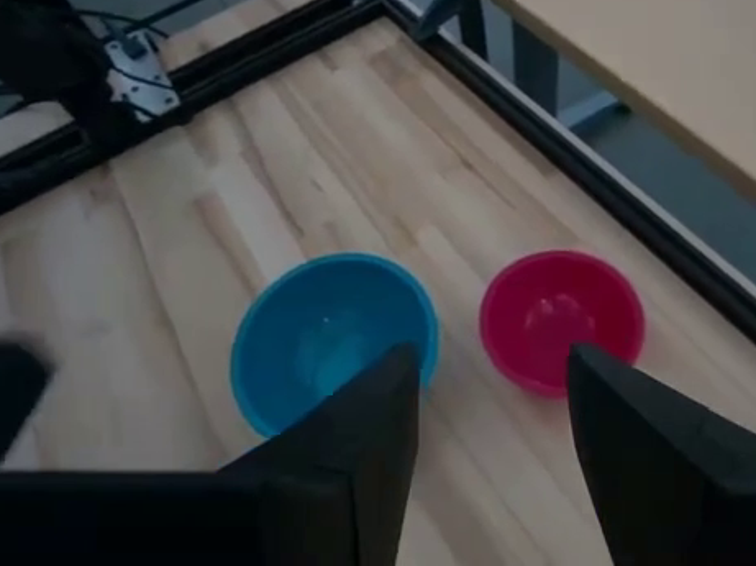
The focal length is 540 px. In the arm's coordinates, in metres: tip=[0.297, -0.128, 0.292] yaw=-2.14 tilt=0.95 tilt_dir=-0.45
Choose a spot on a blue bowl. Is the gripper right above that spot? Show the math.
Blue bowl: pixel (332, 346)
Where the gripper would land: (528, 541)
Offset right in the image ≈ -0.149 m
Offset up in the image ≈ 0.146 m
Image right, in the arm's axes = (cos(yaw), sin(yaw)) = (cos(-2.14), sin(-2.14)) = (-0.539, -0.842)
Image up, in the arm's axes = (-sin(yaw), cos(yaw)) = (0.842, -0.539)
Move = offset right * image right + offset up * image up = -0.149 * (-0.539, -0.842) + 0.146 * (0.842, -0.539) = (0.203, 0.047) m
Target = tip + move = (0.297, -0.128) + (0.203, 0.047) = (0.500, -0.081) m
Length of the move = sqrt(0.203^2 + 0.047^2) = 0.208 m
Lined up (within 0.02 m)? 0.208 >= 0.02, so no
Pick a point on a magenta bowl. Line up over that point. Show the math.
Magenta bowl: pixel (563, 320)
Where the gripper would land: (528, 541)
Offset right in the image ≈ 0.040 m
Offset up in the image ≈ 0.154 m
Image right, in the arm's axes = (cos(yaw), sin(yaw)) = (cos(-2.14), sin(-2.14)) = (-0.539, -0.842)
Image up, in the arm's axes = (-sin(yaw), cos(yaw)) = (0.842, -0.539)
Move = offset right * image right + offset up * image up = 0.040 * (-0.539, -0.842) + 0.154 * (0.842, -0.539) = (0.108, -0.117) m
Target = tip + move = (0.297, -0.128) + (0.108, -0.117) = (0.405, -0.245) m
Length of the move = sqrt(0.108^2 + (-0.117)^2) = 0.159 m
Lined up before the move (within 0.02 m)? 0.159 >= 0.02, so no
